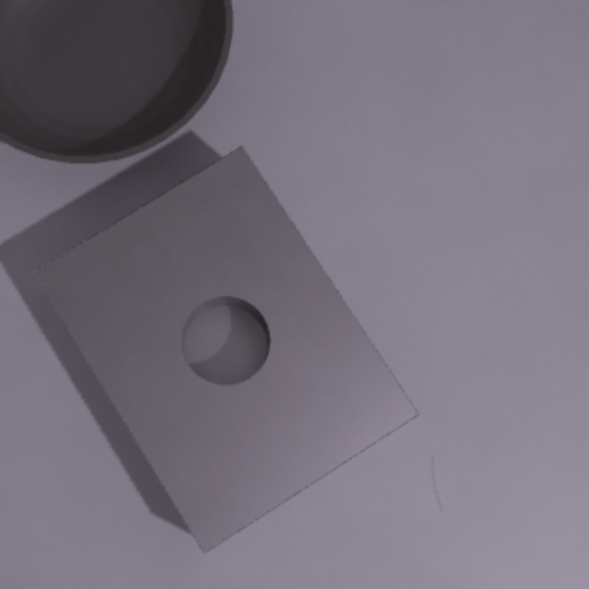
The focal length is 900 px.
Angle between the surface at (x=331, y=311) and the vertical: 90°
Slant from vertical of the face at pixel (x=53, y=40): 90°
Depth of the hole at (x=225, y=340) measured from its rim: 1 inch
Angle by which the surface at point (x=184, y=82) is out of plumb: 50°
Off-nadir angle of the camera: 10°
